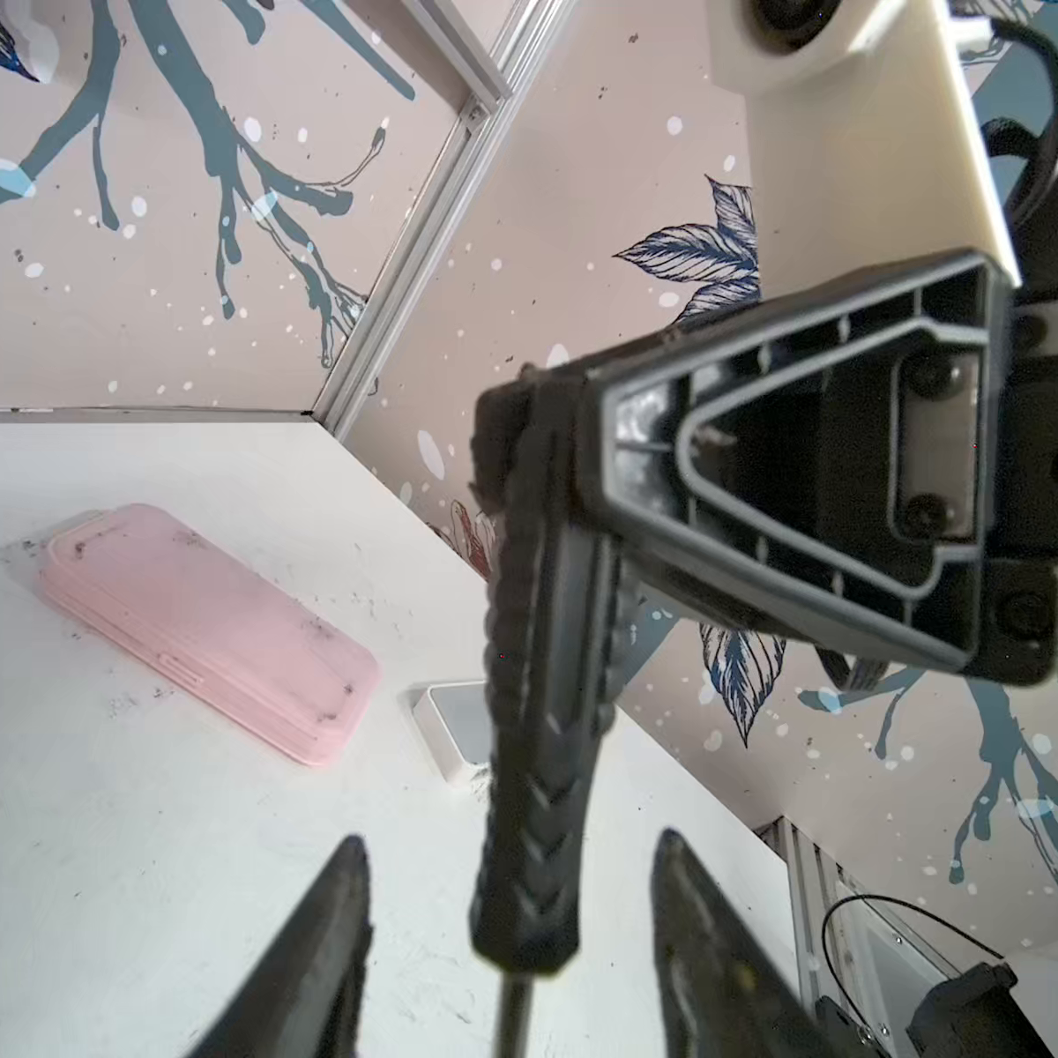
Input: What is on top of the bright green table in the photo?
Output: The table is white, not green.
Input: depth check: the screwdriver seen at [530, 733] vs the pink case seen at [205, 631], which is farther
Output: I'd go with the pink case.
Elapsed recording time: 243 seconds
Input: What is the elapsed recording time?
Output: 243 seconds
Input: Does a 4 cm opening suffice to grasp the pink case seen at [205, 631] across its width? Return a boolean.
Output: false
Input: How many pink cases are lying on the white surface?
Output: There is one pink case on the white surface.
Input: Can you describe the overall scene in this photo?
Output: A black gripper holds a dark-handled tool with a thin metal shaft above a scuffed white surface. A closed case and a small white box with a grey top lie on the surface. The walls behind are pale pinkish with painted branches, leaves and white spots.
